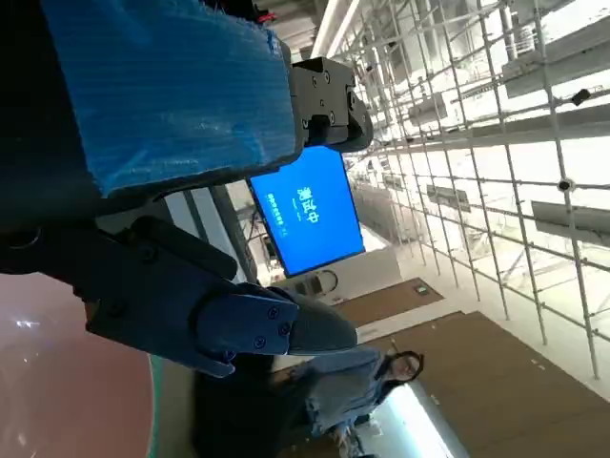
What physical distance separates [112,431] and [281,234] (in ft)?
3.592

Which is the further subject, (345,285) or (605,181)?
(345,285)

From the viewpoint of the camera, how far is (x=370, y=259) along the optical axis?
4821mm

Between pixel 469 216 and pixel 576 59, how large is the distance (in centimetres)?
197.9

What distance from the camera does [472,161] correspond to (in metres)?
3.581

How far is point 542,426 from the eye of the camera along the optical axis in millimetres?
2136

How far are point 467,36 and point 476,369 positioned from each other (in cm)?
271.6

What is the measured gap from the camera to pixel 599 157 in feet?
7.365

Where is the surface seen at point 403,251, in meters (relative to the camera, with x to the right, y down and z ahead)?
(1.364, 0.271, 5.113)

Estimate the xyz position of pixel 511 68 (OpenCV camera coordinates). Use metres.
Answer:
(1.510, -1.187, 2.694)

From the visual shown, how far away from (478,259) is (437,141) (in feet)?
4.384

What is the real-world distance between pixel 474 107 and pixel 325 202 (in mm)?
2580

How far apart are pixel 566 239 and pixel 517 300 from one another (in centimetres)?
89.3

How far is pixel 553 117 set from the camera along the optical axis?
242.1 centimetres

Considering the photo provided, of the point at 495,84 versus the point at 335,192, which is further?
the point at 495,84

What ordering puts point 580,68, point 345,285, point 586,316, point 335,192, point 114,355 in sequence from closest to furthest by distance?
point 114,355 → point 335,192 → point 580,68 → point 586,316 → point 345,285

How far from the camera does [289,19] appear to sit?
5124 millimetres

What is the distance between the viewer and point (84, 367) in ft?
1.096

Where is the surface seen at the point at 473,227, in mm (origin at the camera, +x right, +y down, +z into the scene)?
(1774, -42, 3900)

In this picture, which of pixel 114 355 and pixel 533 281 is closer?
pixel 114 355

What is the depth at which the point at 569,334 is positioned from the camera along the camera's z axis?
286.4 cm

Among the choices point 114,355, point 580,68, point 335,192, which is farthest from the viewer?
point 580,68

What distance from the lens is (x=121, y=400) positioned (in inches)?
13.25
